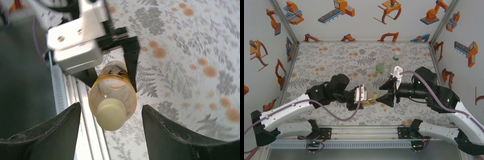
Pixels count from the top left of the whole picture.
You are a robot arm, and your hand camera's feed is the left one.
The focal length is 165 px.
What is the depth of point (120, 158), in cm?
45.7
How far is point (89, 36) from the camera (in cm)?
14.3
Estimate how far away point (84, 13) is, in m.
0.124
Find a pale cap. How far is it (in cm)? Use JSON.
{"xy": [111, 112], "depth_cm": 16.2}
